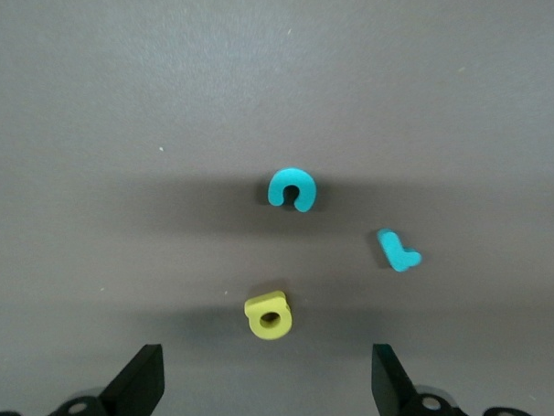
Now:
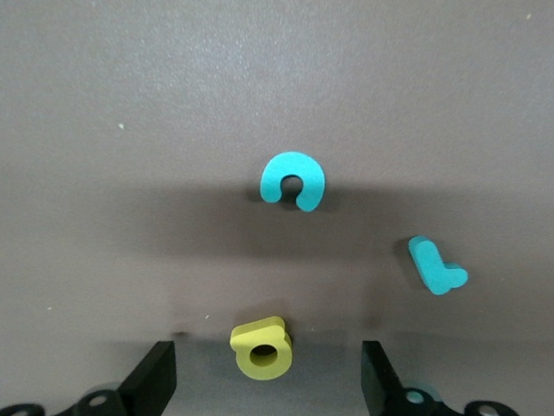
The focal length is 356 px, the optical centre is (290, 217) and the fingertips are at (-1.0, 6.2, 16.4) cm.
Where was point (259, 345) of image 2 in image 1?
[266, 313]
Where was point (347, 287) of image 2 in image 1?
[332, 268]
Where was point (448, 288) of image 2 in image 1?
[407, 266]
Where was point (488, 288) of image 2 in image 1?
[437, 266]
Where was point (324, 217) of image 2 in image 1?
[314, 214]
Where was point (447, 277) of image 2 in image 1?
[406, 258]
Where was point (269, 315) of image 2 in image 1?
[273, 290]
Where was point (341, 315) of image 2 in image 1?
[328, 289]
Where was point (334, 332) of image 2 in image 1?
[322, 302]
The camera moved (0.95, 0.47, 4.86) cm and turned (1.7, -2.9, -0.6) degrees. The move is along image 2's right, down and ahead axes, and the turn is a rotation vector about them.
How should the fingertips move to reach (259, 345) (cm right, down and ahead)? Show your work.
In image 1: (266, 313)
Lens distortion: small
With the camera's turn undone = (266, 313) rotated by (-1.7, 2.9, 0.6) degrees = (283, 324)
Shift in x = 283 - 259 = 24 px
Pixels from centre = 283 - 290 = -7 px
Depth = (focal length · move right - pixels from centre · move ahead) / shift = (356 · 0.95 - (-7) · 4.86) / 24 = (338.2 - (-34.02)) / 24 = 372.22 / 24 = 15.5 cm
Right of the camera = (x - centre x) · depth / focal length = (259 - 290) · 15.5 / 356 = -1.3 cm
Down from the camera = (y - centre y) · depth / focal length = (345 - 217) · 15.5 / 356 = 5.6 cm
From the fingertips = (right, down, depth) - fingertips = (-1.3, 5.6, 15.5) - (-1.0, 6.2, 16.4) = (-0.3, -0.6, -0.9) cm
Is that point where the fingertips would close? yes
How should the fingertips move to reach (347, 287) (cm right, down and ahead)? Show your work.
In image 1: (332, 268)
Lens distortion: small
With the camera's turn undone = (332, 268) rotated by (-1.7, 2.9, 0.6) degrees = (350, 280)
Shift in y = 280 - 287 = -7 px, too small to triangulate
Depth ≈ 15.4 cm
Right of the camera = (x - centre x) · depth / focal length = (347 - 290) · 15.4 / 356 = 2.5 cm
Down from the camera = (y - centre y) · depth / focal length = (287 - 217) · 15.4 / 356 = 3.0 cm
From the fingertips = (right, down, depth) - fingertips = (2.5, 3.0, 15.4) - (-1.0, 6.2, 16.4) = (3.5, -3.2, -1.0) cm
Is that point where the fingertips would close? no
